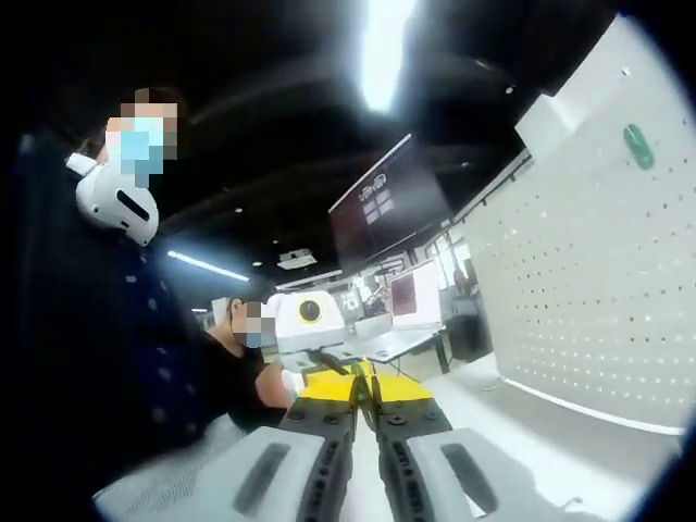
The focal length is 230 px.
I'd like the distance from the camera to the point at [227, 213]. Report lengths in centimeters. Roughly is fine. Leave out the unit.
268
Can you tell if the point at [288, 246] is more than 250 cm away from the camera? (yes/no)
yes
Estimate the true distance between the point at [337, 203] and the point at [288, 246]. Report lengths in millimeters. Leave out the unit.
3183
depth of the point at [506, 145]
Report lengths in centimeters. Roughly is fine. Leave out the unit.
253
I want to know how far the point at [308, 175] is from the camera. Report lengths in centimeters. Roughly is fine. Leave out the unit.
251
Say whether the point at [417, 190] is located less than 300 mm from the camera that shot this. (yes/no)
no
